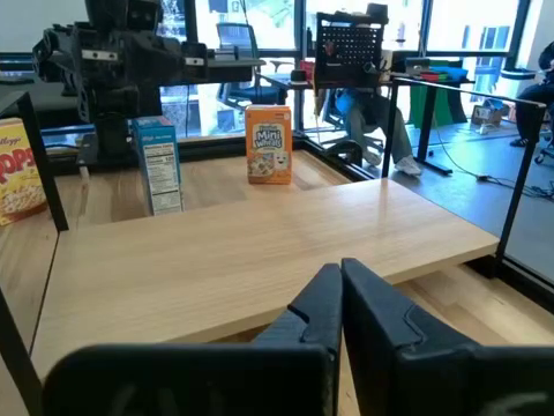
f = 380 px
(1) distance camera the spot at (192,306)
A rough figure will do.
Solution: approximately 29cm
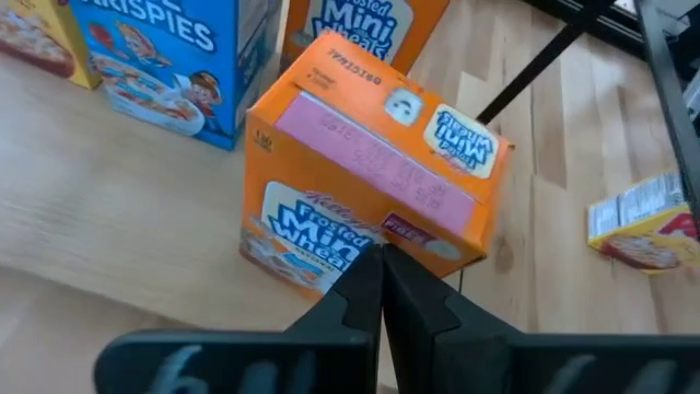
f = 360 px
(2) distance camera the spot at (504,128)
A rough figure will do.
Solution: approximately 37cm
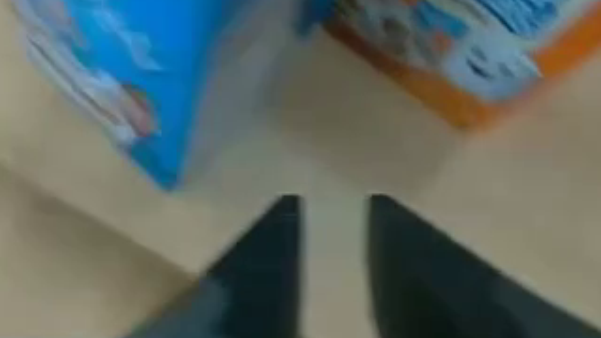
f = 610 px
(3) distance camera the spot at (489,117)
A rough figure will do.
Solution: approximately 22cm
